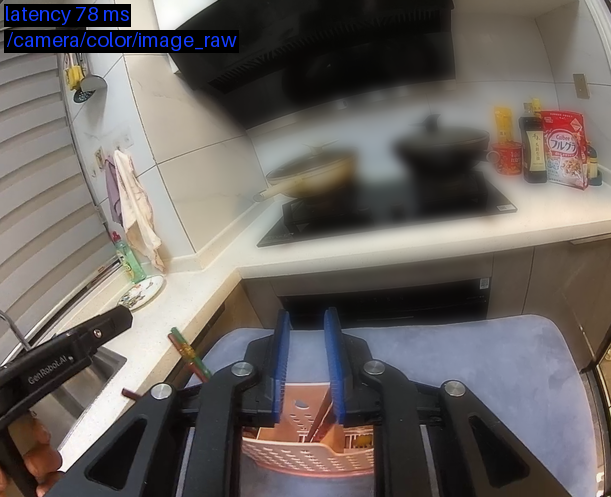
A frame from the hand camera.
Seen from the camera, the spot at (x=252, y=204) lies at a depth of 110 cm.
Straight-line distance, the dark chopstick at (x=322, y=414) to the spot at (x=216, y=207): 80 cm.
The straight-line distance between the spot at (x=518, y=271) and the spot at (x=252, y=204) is 100 cm.
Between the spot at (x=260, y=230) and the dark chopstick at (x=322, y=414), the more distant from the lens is the spot at (x=260, y=230).
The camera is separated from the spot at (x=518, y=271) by 50 cm.
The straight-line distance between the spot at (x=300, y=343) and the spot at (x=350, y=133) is 87 cm.
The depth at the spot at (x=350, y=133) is 101 cm.
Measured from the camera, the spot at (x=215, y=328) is 62 cm away.
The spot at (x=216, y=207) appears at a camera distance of 89 cm.
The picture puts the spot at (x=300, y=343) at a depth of 48 cm.
